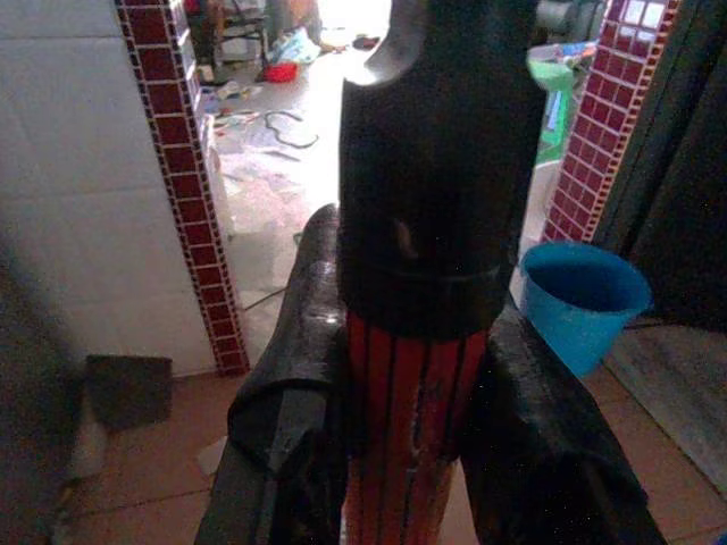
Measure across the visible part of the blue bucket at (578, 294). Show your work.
Physical size ≈ 26.1 cm
Opposite edges: (532, 248), (617, 333)
Apparent size = sqrt((617 - 532)^2 + (333 - 248)^2) = 120 px
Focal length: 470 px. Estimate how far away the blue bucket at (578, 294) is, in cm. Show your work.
Depth = focal length * physical size / apparent size = 470 * 26.1 / 120 = 102.2 cm
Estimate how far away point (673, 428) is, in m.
0.976
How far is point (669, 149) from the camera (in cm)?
101.1
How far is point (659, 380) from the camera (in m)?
1.074
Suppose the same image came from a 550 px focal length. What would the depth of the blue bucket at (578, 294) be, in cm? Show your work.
Depth = focal length * physical size / apparent size = 550 * 26.1 / 120 = 119.6 cm
